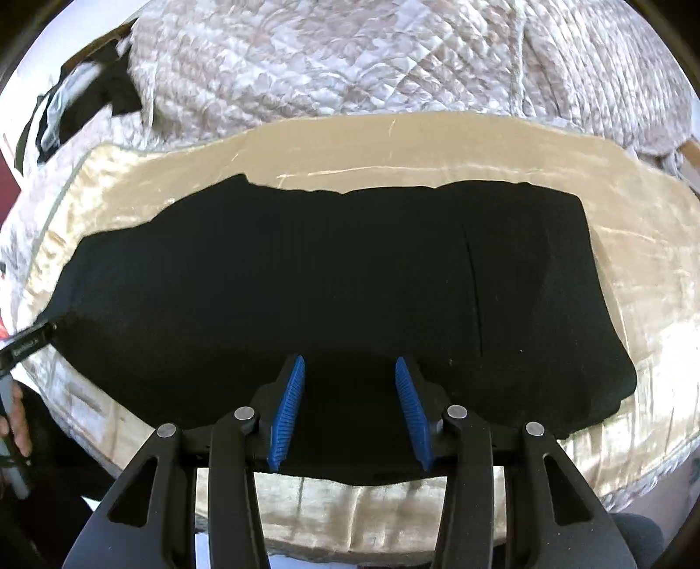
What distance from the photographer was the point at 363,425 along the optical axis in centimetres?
11.5

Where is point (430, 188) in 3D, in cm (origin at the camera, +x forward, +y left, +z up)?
(18.8, -6.3, 8.1)

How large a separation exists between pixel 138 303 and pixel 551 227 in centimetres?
31.9

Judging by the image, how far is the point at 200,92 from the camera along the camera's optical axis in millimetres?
381

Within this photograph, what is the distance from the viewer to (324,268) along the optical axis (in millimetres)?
164

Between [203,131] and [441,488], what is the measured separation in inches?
27.16

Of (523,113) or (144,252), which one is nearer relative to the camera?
(144,252)

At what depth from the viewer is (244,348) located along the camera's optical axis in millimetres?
144

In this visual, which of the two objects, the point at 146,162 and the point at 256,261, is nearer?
the point at 256,261

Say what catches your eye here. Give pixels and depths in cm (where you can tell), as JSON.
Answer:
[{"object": "quilt", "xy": [350, 57]}, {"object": "black pants", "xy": [333, 298], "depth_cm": 15.2}]

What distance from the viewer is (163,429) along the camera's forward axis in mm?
63

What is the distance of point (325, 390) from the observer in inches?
4.95

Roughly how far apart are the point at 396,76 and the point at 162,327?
50.0cm

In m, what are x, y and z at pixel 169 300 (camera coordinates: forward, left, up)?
(0.173, 0.135, -0.004)

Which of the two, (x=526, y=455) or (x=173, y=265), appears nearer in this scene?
(x=526, y=455)

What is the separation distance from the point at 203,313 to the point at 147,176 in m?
0.392

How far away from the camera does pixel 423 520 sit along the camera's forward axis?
92 millimetres

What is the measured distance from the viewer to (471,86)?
347 millimetres
